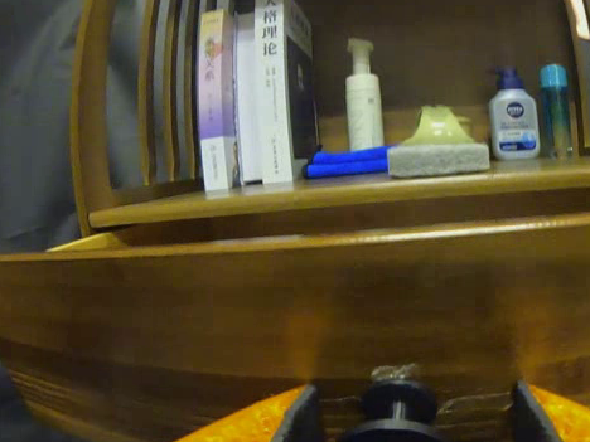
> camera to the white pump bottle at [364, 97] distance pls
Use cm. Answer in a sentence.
Measured from the camera, the white pump bottle at [364, 97] is 48 centimeters away.
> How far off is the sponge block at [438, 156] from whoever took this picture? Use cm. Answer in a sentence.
The sponge block at [438, 156] has a depth from the camera of 26 centimeters.
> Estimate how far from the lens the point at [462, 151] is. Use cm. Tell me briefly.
The point at [462, 151] is at a depth of 26 centimeters.
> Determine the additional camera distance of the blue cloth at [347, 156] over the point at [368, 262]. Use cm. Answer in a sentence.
The distance from the camera to the blue cloth at [347, 156] minus the distance to the point at [368, 262] comes out to 31 centimeters.
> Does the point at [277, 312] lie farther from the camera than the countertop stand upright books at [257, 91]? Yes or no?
No.
